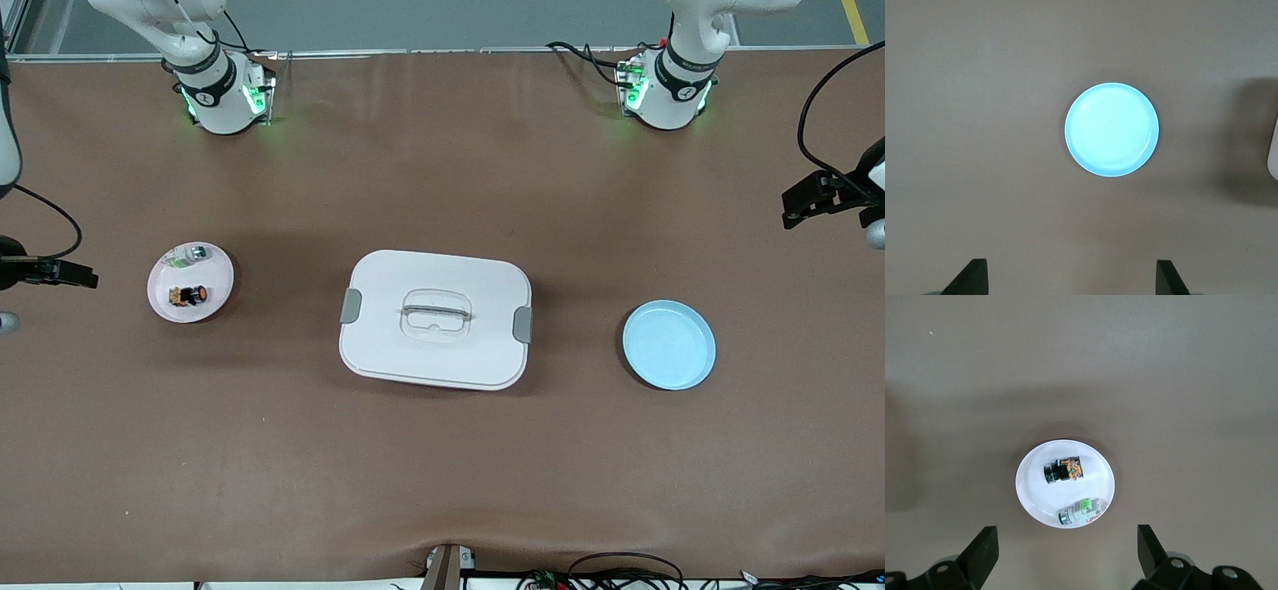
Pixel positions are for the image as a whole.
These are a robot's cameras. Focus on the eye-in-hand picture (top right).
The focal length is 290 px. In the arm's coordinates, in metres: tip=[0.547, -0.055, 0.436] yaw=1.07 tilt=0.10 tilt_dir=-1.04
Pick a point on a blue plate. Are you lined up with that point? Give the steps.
Blue plate: pixel (1111, 129)
Going straight down, the gripper lands at: (1095, 162)
Error right in the image: about 0.033 m
Error up in the image: about 0.066 m
Image right, in the arm's axes = (cos(yaw), sin(yaw)) = (cos(1.07), sin(1.07)) = (0.480, 0.877)
Image up, in the arm's axes = (-sin(yaw), cos(yaw)) = (-0.877, 0.480)
Move = error right * image right + error up * image up = 0.033 * (0.480, 0.877) + 0.066 * (-0.877, 0.480) = (-0.042, 0.061) m
Target = tip + move = (0.547, -0.055) + (-0.042, 0.061) = (0.505, 0.006) m
Distance to move = sqrt((-0.042)^2 + 0.061^2) = 0.074 m
Lined up (within 0.02 m)? 0.074 >= 0.02, so no
